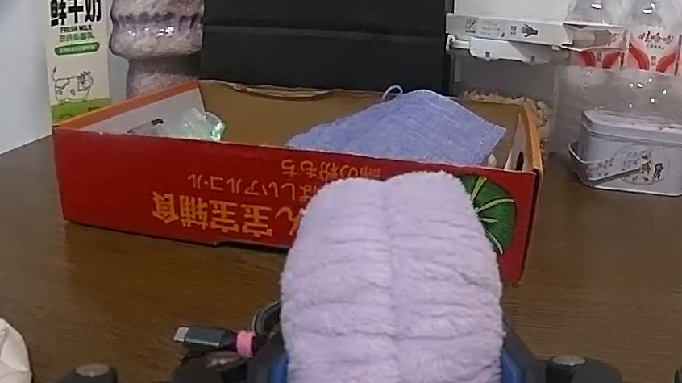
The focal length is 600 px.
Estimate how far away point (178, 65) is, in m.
0.612
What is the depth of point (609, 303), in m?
0.331
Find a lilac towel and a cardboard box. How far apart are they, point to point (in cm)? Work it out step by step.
Lilac towel: at (392, 314), depth ≈ 11.3 cm
Cardboard box: at (235, 189), depth ≈ 35.4 cm
Difference in the image plane ≈ 10.0 cm
Depth difference = 35.4 - 11.3 = 24.1 cm
Straight-line distance = sqrt(difference in the image plane^2 + depth difference^2) = sqrt(10.0^2 + 24.1^2) = 26.1 cm
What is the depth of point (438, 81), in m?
0.557
